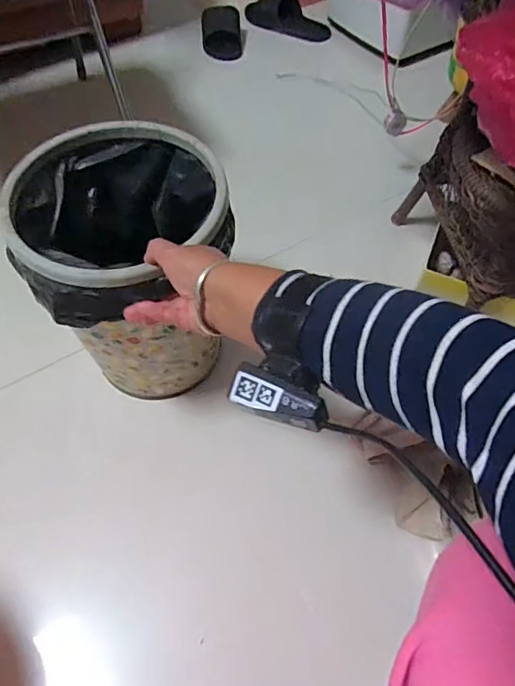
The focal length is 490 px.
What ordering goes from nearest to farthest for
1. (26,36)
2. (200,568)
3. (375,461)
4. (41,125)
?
(375,461)
(200,568)
(26,36)
(41,125)

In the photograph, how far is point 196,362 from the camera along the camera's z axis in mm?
681

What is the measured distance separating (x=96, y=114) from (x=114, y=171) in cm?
81.0

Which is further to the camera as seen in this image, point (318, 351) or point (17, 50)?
point (17, 50)

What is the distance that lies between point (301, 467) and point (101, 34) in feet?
2.761

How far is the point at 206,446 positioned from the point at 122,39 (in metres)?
1.136

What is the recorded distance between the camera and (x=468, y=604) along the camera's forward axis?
235mm

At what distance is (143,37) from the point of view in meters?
1.331

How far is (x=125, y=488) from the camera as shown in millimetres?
784

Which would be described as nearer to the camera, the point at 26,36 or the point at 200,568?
the point at 200,568

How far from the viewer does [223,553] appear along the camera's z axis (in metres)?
0.773

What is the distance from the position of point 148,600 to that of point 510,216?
30.31 inches

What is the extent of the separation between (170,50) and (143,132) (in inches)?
36.29

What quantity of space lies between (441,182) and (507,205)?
0.542 feet

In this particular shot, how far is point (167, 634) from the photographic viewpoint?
745 millimetres

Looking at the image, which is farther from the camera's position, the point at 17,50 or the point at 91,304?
the point at 17,50

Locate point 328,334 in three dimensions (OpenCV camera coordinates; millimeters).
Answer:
(46, -5, 316)

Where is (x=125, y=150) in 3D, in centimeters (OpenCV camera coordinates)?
(-16.3, -23.7, 61.0)

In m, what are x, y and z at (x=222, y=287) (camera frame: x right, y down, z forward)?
(-0.028, -0.043, 0.385)

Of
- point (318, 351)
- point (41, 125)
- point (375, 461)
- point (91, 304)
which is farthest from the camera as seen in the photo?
point (41, 125)

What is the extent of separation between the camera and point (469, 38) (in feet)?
1.286

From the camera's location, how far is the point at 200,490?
0.791 meters

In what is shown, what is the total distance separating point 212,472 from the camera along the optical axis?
79.5 cm
